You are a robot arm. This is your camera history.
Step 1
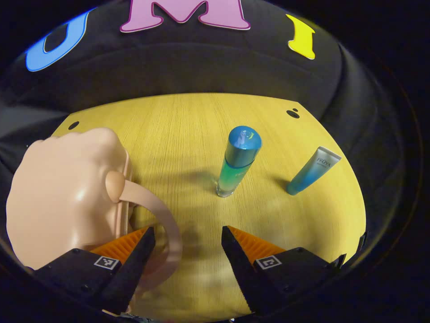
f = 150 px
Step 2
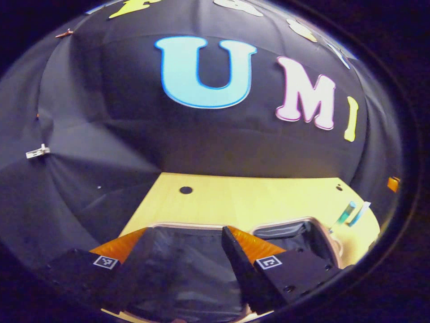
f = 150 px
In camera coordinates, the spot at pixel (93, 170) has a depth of 40.1 centimeters.
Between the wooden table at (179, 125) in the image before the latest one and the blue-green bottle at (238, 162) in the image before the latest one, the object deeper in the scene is the wooden table.
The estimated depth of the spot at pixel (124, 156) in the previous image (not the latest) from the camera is 16.2 centimeters.
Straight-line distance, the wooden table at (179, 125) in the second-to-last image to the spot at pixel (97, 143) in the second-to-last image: 24.1 centimeters.
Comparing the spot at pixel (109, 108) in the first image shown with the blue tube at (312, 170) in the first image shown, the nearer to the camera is the blue tube at (312, 170) in the first image shown.
